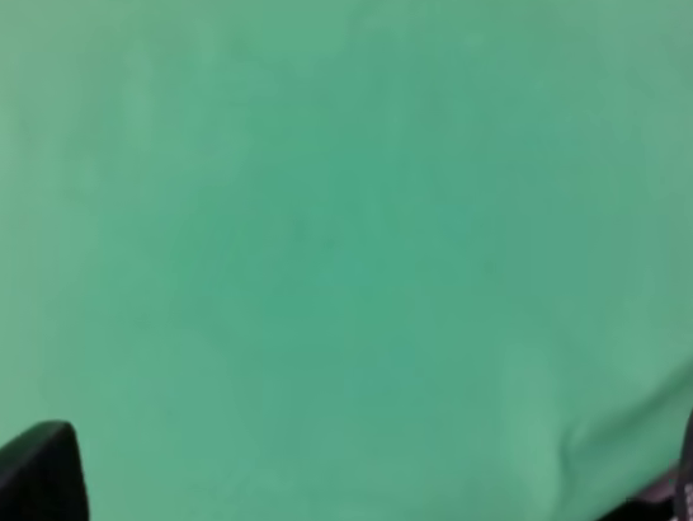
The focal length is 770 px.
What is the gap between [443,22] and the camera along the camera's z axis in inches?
17.56

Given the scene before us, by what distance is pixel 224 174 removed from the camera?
41.6 centimetres

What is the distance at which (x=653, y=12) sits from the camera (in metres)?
0.446

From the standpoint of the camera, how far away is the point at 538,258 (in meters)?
0.395

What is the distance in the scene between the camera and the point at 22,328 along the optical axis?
37.5 centimetres

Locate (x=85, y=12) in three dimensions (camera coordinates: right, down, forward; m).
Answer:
(-0.155, -0.147, 0.463)

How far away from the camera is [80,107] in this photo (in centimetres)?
43.3

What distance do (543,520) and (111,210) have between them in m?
0.261

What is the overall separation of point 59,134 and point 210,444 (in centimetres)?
19.3

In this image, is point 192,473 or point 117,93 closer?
point 192,473

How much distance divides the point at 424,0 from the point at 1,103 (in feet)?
0.804

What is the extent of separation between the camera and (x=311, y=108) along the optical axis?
43.6cm

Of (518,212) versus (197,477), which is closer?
(197,477)

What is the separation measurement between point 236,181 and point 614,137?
203 mm

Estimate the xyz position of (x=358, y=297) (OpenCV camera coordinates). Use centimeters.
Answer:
(0.6, 1.9, 38.7)

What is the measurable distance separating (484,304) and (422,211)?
60 mm

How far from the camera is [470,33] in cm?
44.2

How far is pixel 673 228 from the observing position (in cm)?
39.6

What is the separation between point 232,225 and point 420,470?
0.156 metres

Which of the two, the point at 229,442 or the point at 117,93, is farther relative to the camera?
the point at 117,93

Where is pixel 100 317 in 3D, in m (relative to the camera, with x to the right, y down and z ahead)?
(-0.120, 0.028, 0.379)
